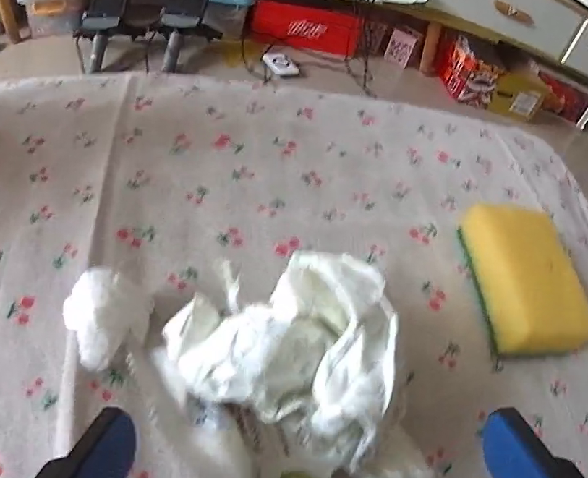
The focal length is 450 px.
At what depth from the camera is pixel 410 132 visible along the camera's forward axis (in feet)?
1.037

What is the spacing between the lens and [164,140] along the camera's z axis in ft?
0.824

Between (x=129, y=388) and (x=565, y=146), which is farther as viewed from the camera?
(x=565, y=146)

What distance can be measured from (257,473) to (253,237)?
118 millimetres

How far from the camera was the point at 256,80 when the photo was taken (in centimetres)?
93.0

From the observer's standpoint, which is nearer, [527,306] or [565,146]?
[527,306]

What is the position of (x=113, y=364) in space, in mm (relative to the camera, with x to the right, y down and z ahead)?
(-72, 48, 162)

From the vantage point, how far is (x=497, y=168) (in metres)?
0.316

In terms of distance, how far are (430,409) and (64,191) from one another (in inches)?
8.22

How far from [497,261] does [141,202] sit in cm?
18.4

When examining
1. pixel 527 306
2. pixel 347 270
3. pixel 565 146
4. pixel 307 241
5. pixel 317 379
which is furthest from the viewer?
pixel 565 146

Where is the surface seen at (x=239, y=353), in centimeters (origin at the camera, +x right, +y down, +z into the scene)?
(-1.8, 3.7, 14.3)

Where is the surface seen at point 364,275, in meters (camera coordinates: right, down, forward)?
(0.025, 0.012, 0.154)

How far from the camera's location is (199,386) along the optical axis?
0.145 meters

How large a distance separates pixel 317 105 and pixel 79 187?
0.173 m

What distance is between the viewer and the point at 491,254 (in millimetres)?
216

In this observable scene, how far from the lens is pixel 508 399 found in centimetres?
19.1

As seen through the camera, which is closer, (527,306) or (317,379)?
(317,379)

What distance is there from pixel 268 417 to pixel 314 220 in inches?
4.59

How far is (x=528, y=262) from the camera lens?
21.2 cm

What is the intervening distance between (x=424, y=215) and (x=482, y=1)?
3.218 feet

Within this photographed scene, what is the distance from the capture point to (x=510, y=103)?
109.2 cm

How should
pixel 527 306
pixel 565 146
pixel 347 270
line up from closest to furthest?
1. pixel 347 270
2. pixel 527 306
3. pixel 565 146
